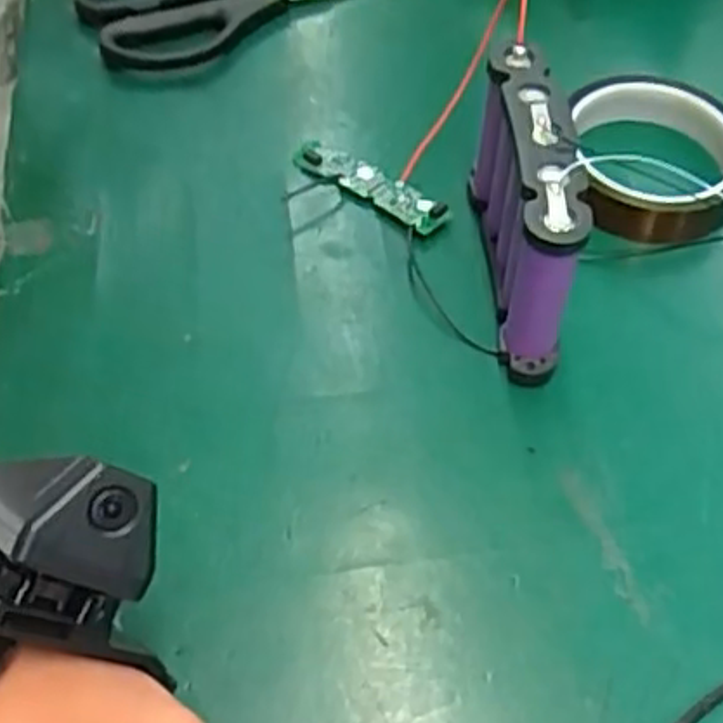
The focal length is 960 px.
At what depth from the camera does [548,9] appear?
0.644 m

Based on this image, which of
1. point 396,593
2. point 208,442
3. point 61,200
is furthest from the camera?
point 61,200

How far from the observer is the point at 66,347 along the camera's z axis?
39.5 cm

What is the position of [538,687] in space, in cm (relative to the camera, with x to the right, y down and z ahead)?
(5.9, 11.0, 31.4)

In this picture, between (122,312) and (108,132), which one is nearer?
(122,312)

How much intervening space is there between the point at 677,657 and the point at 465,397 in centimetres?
13.1

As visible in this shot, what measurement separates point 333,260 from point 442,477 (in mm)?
118

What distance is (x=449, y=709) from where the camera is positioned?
0.311 metres

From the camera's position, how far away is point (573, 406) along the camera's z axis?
1.259ft

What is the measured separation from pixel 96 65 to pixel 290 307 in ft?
0.622

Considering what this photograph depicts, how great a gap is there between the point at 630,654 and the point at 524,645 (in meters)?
0.037

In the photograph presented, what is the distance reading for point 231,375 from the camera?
0.392m

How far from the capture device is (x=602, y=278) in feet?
1.420

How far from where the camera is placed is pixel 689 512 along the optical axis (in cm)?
35.9

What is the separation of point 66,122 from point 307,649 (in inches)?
11.69

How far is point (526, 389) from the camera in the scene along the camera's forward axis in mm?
387

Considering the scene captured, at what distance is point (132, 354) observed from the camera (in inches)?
15.56

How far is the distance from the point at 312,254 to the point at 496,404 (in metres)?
0.110

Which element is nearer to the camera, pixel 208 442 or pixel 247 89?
pixel 208 442

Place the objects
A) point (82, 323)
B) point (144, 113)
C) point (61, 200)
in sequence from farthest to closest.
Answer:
point (144, 113) → point (61, 200) → point (82, 323)

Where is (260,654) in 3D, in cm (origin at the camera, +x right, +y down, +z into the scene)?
(-3.3, 9.8, 32.0)

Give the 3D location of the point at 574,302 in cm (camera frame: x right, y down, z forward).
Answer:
(9.1, -2.5, 40.8)
